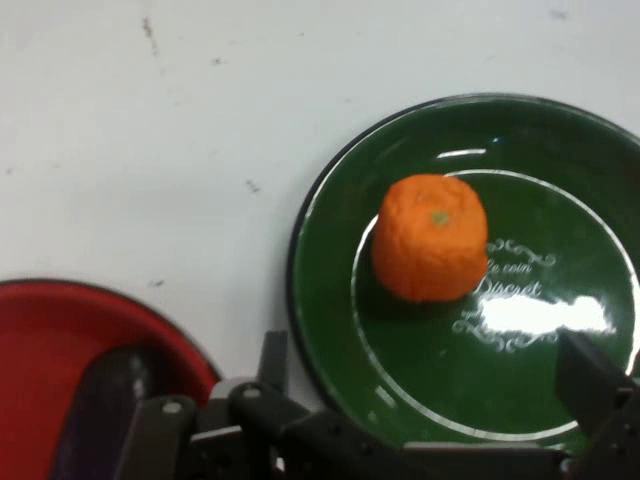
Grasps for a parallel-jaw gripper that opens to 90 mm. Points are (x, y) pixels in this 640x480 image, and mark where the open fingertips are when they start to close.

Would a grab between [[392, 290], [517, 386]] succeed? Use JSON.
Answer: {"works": false, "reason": "finger_hits_object"}

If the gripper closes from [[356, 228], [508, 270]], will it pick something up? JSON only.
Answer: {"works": true}

